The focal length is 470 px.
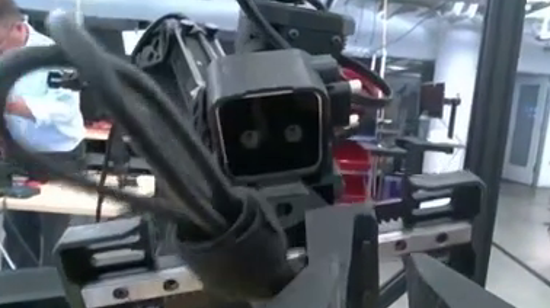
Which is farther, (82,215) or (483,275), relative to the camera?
(82,215)

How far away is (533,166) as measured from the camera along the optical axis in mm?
4500

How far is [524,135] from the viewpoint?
177.02 inches

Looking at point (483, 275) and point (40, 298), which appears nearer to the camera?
point (483, 275)

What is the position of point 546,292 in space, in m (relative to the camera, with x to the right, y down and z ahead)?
(1.991, 1.014, 3.166)

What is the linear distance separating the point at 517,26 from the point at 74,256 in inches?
19.82

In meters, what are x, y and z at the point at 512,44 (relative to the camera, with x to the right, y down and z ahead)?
(0.265, -0.123, 0.508)

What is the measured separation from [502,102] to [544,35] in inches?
186.07

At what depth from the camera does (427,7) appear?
4.488 metres

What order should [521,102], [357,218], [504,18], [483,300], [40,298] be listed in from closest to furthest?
[483,300] → [357,218] → [504,18] → [40,298] → [521,102]

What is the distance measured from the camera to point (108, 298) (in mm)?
196

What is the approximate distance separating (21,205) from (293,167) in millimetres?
1822

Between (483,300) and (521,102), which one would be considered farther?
(521,102)

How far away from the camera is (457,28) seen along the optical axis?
445.7 cm

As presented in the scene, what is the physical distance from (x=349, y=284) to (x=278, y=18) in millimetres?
138

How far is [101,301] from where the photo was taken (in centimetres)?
19.7

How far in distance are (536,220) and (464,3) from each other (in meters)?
2.254

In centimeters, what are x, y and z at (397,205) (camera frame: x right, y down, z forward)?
(5.7, 2.4, 21.3)

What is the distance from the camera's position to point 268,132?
7.88 inches

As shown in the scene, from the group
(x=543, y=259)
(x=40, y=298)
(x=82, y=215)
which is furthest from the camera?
(x=543, y=259)

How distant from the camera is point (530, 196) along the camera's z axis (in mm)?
4501

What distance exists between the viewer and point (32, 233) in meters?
2.128

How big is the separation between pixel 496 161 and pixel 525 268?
12.186ft
